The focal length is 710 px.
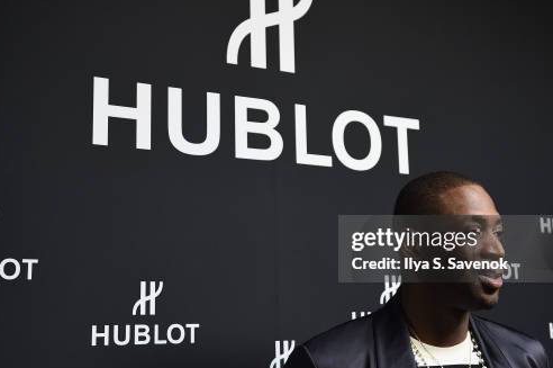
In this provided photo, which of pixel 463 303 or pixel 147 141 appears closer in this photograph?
pixel 463 303

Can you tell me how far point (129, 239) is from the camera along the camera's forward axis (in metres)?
1.78

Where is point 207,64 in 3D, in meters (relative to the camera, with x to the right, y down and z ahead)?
(-0.19, -0.33, 1.96)

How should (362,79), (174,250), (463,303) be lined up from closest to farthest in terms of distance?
1. (463,303)
2. (174,250)
3. (362,79)

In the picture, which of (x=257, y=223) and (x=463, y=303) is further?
(x=257, y=223)

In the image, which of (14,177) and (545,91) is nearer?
(14,177)

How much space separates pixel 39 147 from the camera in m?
1.72

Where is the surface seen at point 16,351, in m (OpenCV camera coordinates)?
(-0.59, 0.38, 1.62)

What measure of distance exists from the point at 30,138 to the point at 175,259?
0.46 metres

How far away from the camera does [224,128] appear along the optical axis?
194 centimetres

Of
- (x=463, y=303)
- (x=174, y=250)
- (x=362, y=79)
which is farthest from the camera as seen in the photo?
(x=362, y=79)

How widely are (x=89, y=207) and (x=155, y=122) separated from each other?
28cm

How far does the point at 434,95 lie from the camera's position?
2308 millimetres

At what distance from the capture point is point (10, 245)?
1.65m

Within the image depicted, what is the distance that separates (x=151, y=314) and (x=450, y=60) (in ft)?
4.28

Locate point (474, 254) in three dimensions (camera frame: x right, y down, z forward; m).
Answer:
(0.40, 0.14, 1.43)

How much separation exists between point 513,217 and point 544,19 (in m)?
0.77

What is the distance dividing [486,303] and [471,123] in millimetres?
1050

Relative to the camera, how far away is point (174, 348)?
1772mm

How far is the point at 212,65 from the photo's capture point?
77.5 inches

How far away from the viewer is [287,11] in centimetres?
212

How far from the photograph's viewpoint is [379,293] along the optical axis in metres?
2.09

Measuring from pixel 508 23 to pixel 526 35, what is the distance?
0.08 m
